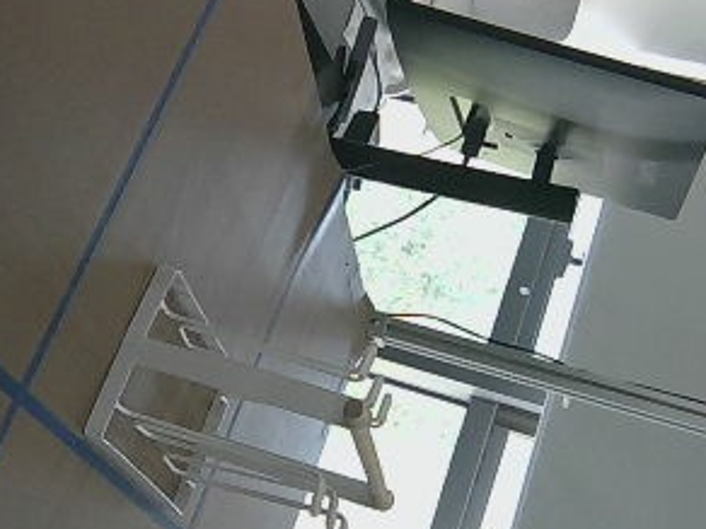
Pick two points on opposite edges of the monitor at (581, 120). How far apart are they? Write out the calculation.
Real size: about 31.3 cm
Edges: (404, 70), (702, 155)
Size in the image = sqrt((702 - 404)^2 + (155 - 70)^2) = 310 px
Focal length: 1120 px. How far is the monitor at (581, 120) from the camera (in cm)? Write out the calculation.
Distance from the camera = focal length * real size / size in the image = 1120 * 31.3 / 310 = 113.1 cm
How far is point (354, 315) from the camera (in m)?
1.399
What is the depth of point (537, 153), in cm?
125.7
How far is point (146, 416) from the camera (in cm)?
84.0
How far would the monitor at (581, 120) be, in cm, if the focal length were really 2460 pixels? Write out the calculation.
Distance from the camera = focal length * real size / size in the image = 2460 * 31.3 / 310 = 248.4 cm
